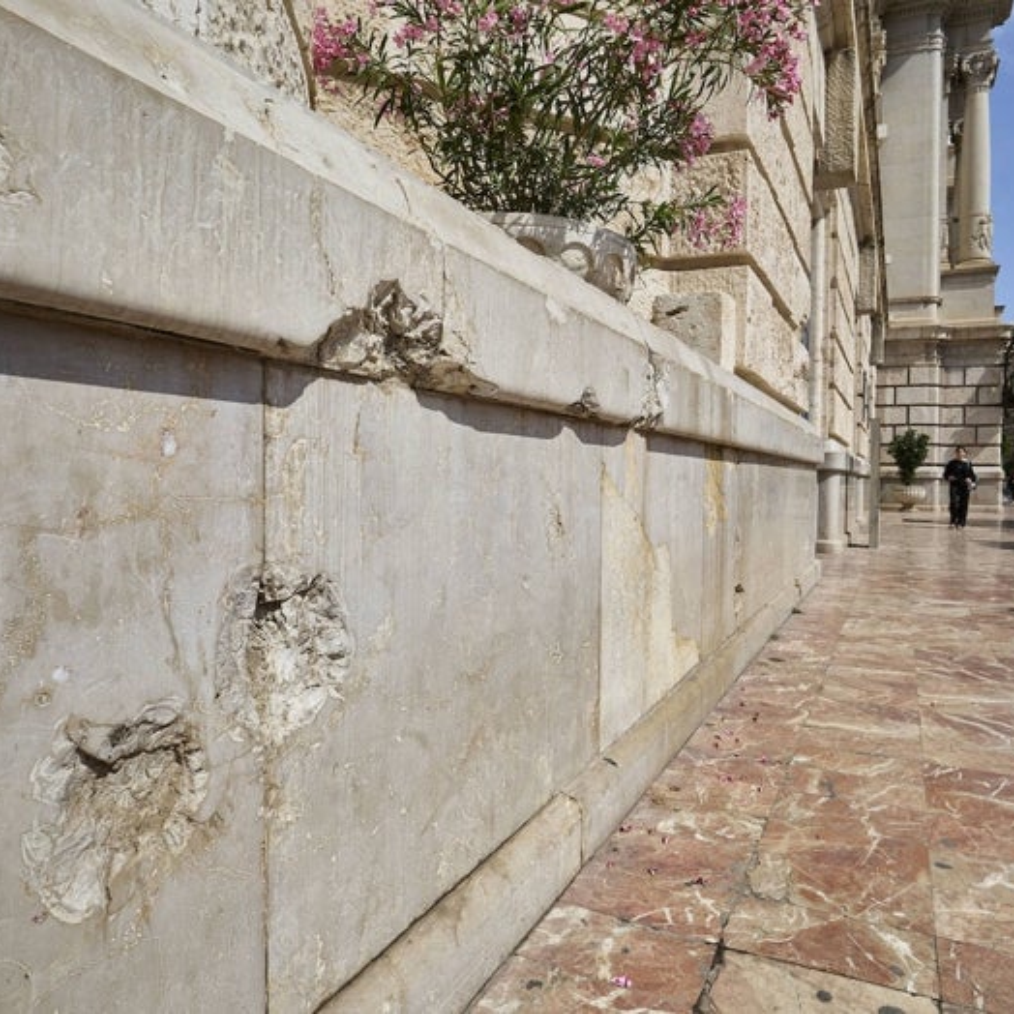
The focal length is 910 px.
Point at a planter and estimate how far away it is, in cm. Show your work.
Position in the image: (575, 248)
Endpoints: (490, 211), (635, 275)
Apparent span = √((635 − 490)² + (275 − 211)²) = 158 px
Real span ≈ 55.6 cm
Depth = focal length × real span / apparent span = 910 × 55.6 / 158 = 320.2 cm
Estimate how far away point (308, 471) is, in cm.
233.8
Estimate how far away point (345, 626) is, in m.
2.385
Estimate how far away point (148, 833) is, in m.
2.177
